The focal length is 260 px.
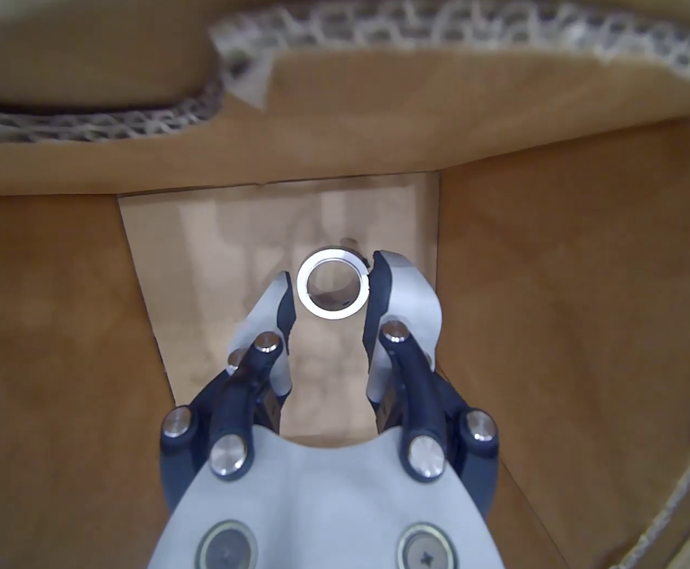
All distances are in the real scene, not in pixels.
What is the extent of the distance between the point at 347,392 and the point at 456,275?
0.433 ft

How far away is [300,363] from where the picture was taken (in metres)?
0.208

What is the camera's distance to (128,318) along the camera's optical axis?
0.171 metres

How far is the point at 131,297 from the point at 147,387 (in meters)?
0.068

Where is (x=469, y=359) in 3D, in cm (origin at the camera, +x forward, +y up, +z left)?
(15.4, -4.5, -7.3)

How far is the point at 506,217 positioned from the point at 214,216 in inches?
6.62

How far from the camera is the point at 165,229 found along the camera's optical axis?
169 mm

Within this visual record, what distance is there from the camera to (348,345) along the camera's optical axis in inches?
8.07

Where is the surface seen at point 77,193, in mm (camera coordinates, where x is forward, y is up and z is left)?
(130, 51, 150)

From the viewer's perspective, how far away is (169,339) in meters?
0.196

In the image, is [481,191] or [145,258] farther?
[145,258]

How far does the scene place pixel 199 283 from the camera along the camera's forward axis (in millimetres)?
183

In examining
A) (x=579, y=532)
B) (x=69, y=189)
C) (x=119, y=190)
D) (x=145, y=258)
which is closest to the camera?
(x=579, y=532)

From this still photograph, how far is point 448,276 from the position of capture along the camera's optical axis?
17.3 centimetres

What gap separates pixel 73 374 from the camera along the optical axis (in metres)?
0.128

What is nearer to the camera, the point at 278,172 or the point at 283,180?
the point at 278,172

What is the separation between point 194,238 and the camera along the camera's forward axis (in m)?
0.173

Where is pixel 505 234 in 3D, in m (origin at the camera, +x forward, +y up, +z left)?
(0.110, 0.021, -0.068)

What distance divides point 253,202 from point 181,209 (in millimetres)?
49

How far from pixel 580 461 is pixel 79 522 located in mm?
234

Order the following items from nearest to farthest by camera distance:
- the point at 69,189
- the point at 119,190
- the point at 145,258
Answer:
the point at 69,189
the point at 119,190
the point at 145,258

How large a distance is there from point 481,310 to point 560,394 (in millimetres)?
54
